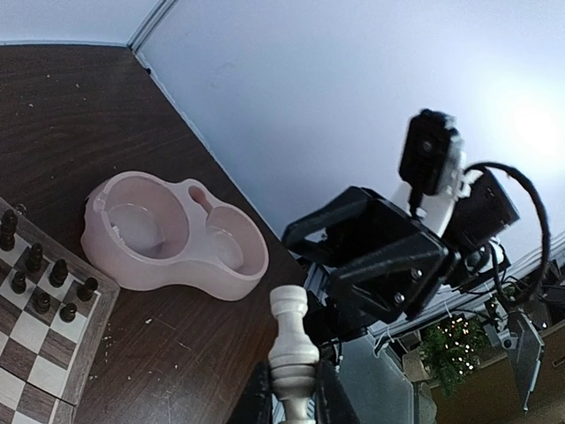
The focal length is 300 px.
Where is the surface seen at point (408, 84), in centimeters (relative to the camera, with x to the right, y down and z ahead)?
(23.3, -27.0, 51.5)

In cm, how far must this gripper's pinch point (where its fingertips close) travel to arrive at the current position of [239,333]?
35.7

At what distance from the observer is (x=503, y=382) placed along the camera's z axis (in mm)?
1812

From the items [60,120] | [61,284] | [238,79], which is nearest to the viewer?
[61,284]

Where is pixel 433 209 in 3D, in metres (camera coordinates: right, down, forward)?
(0.103, -0.008, 0.197)

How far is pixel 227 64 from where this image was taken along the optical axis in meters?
0.596

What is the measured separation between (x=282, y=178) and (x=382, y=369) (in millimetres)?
550

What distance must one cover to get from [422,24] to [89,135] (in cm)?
62.8

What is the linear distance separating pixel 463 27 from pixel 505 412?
2.577m

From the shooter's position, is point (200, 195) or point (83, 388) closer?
point (83, 388)

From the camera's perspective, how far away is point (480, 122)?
49.7 centimetres

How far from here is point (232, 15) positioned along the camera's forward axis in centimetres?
54.7

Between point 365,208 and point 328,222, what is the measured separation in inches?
1.50

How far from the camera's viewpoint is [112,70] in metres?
0.486

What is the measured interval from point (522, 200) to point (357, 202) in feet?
1.867

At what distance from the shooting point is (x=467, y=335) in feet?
2.321

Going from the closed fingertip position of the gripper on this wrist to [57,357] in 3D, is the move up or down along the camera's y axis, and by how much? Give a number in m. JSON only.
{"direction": "down", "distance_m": 0.071}

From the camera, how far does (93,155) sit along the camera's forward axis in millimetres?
366

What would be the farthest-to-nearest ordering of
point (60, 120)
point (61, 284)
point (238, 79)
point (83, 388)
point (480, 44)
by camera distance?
point (238, 79) > point (480, 44) > point (60, 120) > point (61, 284) > point (83, 388)

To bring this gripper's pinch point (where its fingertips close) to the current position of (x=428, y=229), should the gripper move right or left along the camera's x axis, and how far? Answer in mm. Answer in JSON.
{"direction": "right", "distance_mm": 98}

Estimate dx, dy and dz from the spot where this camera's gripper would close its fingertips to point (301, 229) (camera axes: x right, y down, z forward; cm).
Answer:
(0.6, -4.8, 8.8)

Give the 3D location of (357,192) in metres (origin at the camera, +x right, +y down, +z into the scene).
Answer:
(0.050, -0.021, 0.218)

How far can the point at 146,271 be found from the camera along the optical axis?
1.030ft

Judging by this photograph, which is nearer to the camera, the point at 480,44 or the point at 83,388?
the point at 83,388

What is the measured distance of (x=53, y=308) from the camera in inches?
8.38

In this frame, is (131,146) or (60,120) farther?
(131,146)

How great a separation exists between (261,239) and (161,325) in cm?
23.3
